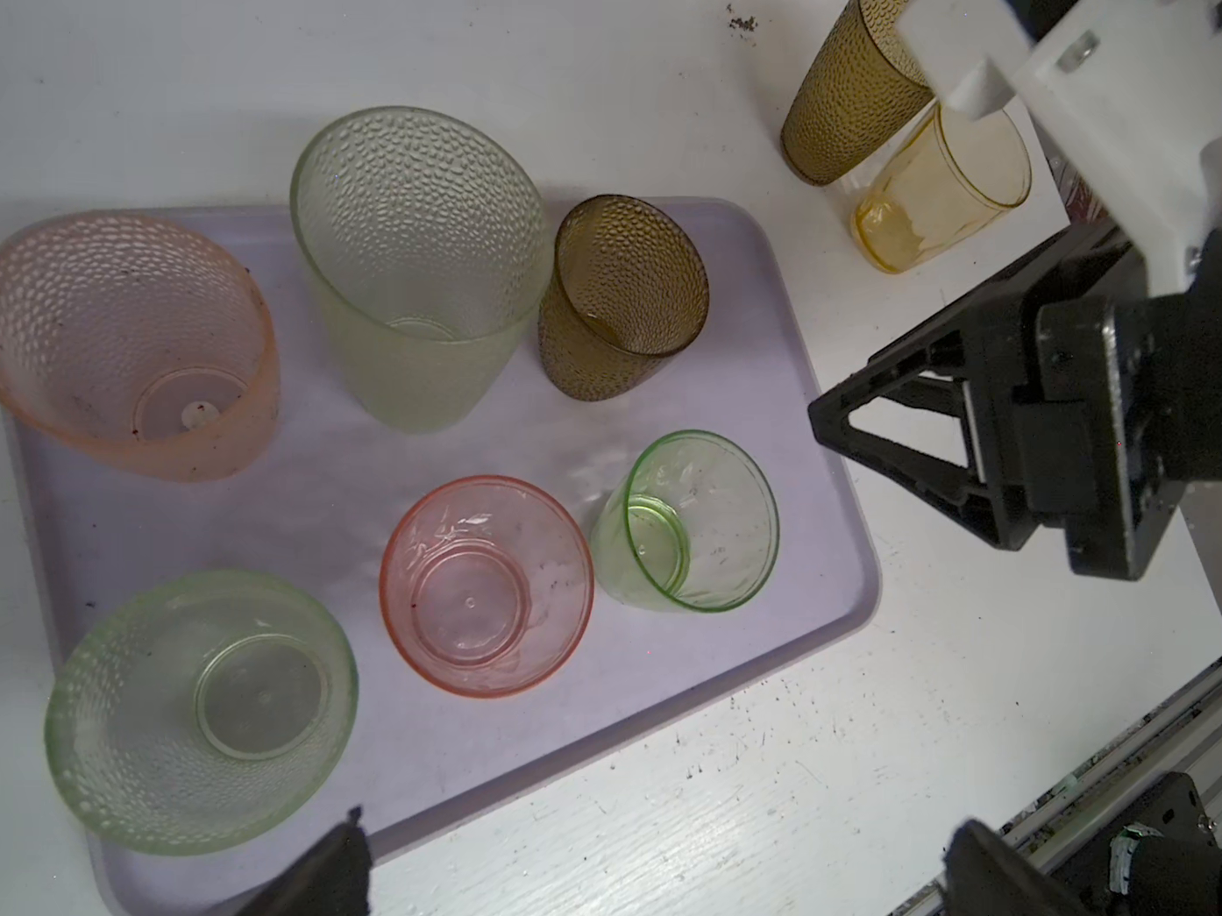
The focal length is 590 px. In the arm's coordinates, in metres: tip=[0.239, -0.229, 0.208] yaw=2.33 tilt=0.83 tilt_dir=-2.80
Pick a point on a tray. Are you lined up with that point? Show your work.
Tray: pixel (444, 754)
Where the gripper would land if it went straight down: (472, 751)
Error right in the image: about -0.012 m
Error up in the image: about -0.001 m
Image right, in the arm's axes = (cos(yaw), sin(yaw)) = (cos(2.33), sin(2.33)) = (-0.688, 0.725)
Image up, in the arm's axes = (-sin(yaw), cos(yaw)) = (-0.725, -0.688)
Move = error right * image right + error up * image up = -0.012 * (-0.688, 0.725) + (-0.001) * (-0.725, -0.688) = (0.009, -0.008) m
Goal = tip + move = (0.239, -0.229) + (0.009, -0.008) = (0.248, -0.237) m
Distance to move = sqrt(0.009^2 + (-0.008)^2) = 0.012 m
Lined up (within 0.02 m)? 0.012 < 0.02, so yes
